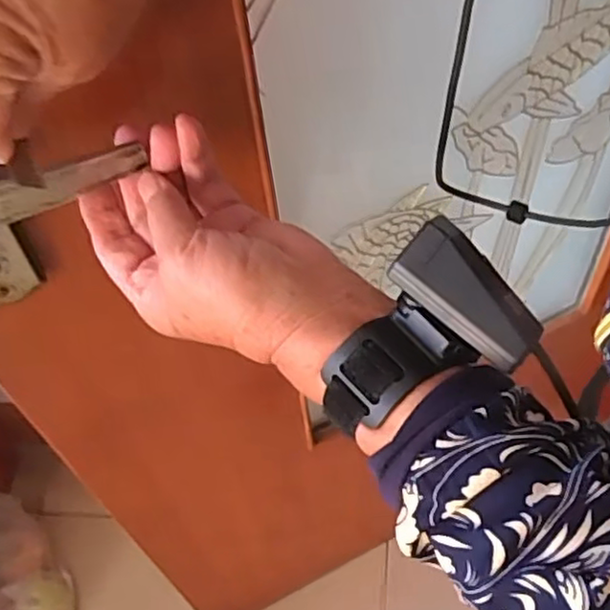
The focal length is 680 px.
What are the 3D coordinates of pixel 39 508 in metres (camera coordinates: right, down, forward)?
(-0.477, 0.378, 1.279)

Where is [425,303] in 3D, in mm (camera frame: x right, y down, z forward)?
(52, 0, 286)

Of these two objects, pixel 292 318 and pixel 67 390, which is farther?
pixel 67 390

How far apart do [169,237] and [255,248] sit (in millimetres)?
40

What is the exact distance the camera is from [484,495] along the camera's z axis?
24.0 cm

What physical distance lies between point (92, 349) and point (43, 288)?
6.9cm

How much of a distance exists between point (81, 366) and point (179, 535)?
0.372m

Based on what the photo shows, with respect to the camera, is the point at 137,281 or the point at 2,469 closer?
the point at 137,281

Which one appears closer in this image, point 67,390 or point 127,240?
point 127,240

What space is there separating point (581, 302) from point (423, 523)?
0.666 m

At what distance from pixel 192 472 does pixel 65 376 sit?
0.904ft

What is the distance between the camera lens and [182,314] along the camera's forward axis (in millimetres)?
321

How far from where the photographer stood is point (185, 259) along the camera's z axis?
12.25 inches

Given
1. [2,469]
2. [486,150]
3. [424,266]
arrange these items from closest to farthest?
[424,266] < [486,150] < [2,469]

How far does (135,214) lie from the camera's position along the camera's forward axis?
14.46 inches

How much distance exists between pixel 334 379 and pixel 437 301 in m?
0.054

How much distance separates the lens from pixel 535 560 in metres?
0.223

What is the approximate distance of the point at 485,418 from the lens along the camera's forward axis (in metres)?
0.249

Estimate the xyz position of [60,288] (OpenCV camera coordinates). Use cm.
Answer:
(-14.8, -0.7, 45.2)

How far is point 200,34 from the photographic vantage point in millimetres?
388

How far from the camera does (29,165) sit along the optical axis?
337mm

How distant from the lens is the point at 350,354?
0.927 ft

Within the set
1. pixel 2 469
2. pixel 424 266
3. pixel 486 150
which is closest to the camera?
pixel 424 266
